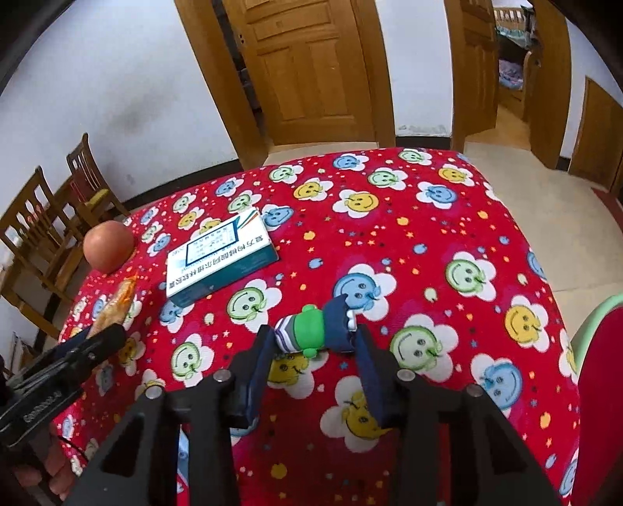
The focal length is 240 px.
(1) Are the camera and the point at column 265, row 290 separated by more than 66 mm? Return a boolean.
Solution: True
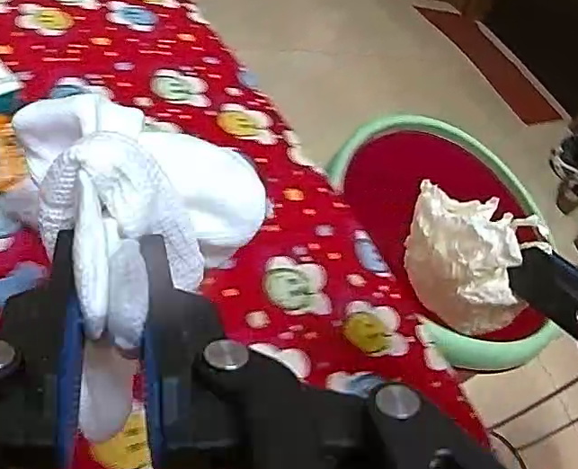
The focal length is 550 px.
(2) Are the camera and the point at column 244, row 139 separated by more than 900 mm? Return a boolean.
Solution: False
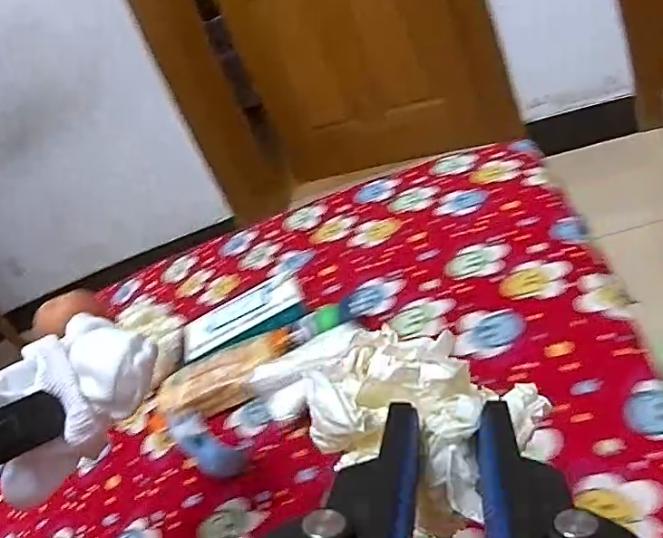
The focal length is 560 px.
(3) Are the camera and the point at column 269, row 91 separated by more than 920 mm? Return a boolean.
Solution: True
